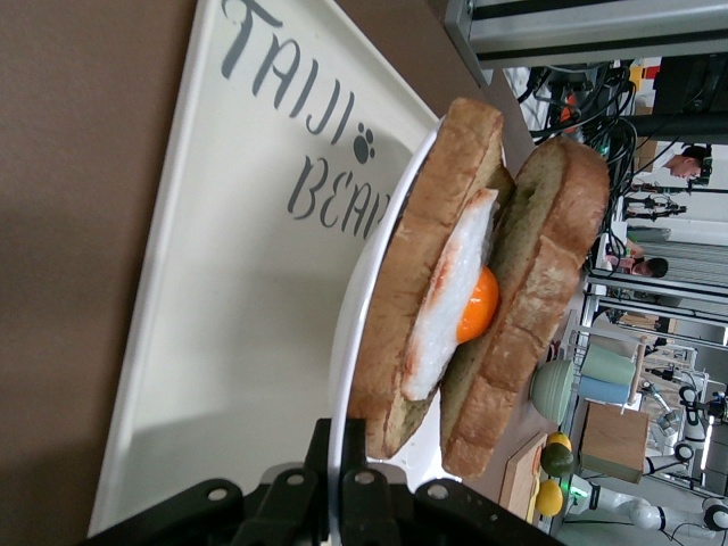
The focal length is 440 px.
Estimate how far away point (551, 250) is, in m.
0.151
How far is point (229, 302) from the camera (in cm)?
16.7
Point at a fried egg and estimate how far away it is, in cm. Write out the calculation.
Location: (461, 298)
Edges: (424, 399), (495, 203)
Apparent size = √((495 − 424)² + (399 − 203)²) = 208 px
True size ≈ 8.0 cm
Depth = focal length × true size ÷ apparent size = 440 × 8.0 ÷ 208 = 16.9 cm
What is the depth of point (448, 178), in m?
0.136
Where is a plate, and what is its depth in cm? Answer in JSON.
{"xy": [421, 466], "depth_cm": 26.2}
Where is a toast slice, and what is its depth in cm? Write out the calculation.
Location: (463, 164)
Edges: (367, 435), (492, 107)
Apparent size = √((492 − 367)² + (435 − 107)²) = 351 px
True size ≈ 11.4 cm
Depth = focal length × true size ÷ apparent size = 440 × 11.4 ÷ 351 = 14.3 cm
